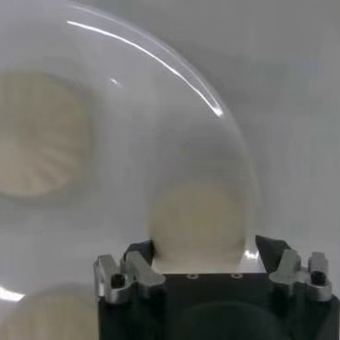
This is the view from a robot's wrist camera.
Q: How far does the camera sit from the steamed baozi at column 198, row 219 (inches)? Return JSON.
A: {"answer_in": 9.1}
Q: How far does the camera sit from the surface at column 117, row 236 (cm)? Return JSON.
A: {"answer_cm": 25.2}
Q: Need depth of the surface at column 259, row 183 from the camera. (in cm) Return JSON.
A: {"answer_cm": 26.1}
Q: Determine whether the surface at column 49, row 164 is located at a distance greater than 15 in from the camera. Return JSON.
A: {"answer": false}
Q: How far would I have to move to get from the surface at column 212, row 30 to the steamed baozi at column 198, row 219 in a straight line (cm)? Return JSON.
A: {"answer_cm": 15.5}
